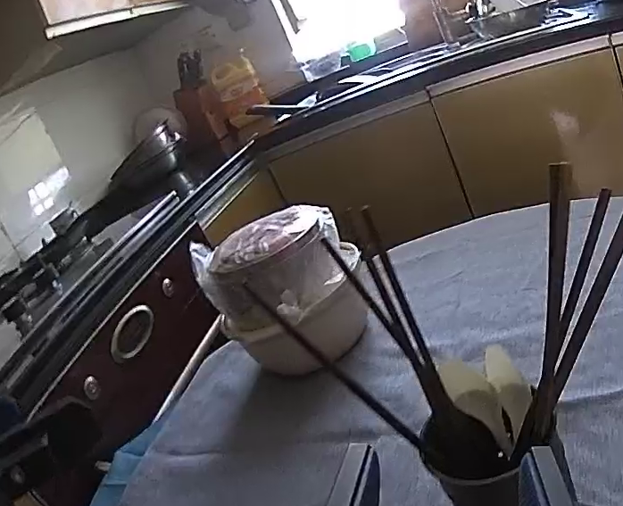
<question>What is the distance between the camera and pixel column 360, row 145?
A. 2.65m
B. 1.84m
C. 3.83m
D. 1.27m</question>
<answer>D</answer>
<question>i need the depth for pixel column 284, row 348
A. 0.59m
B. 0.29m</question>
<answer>A</answer>
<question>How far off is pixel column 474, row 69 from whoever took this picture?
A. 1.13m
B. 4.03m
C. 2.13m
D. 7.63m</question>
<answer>A</answer>
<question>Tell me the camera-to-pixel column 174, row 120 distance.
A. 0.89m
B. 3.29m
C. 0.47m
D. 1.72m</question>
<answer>D</answer>
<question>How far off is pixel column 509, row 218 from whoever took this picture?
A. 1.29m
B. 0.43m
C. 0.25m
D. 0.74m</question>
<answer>D</answer>
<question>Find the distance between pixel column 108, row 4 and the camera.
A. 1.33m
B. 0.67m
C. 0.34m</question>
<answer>A</answer>
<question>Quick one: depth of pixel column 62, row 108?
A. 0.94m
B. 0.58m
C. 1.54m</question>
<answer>C</answer>
